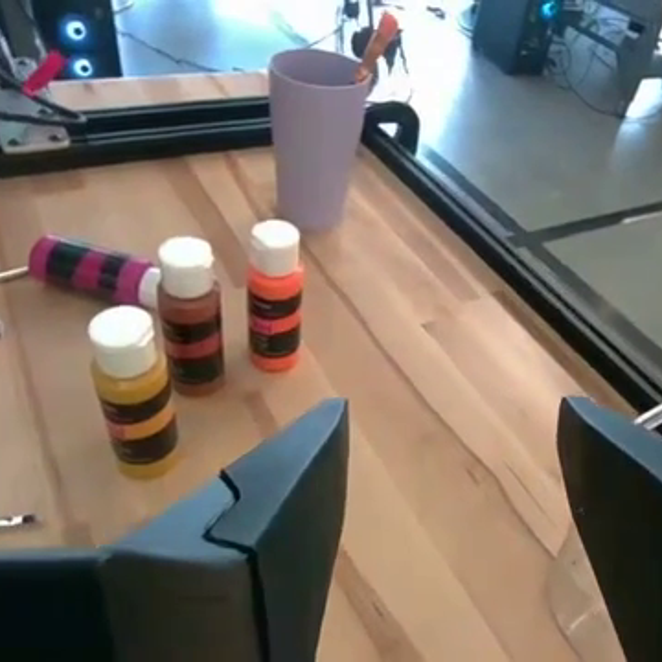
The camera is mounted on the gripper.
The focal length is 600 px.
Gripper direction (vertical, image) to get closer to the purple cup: up.
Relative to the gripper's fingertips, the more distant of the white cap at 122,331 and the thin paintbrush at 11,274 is the thin paintbrush.
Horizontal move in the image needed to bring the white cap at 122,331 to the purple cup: right.
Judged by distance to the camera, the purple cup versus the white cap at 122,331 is farther.
